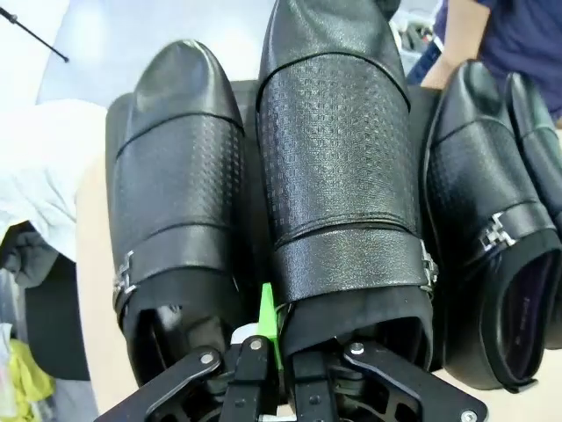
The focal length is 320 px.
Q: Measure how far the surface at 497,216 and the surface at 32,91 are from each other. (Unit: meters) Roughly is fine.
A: Approximately 2.07 m.
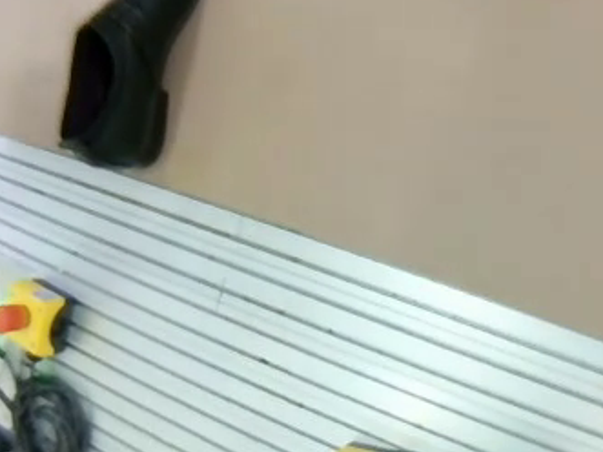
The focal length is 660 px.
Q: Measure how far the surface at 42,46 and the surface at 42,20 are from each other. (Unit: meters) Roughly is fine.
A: Approximately 0.03 m.
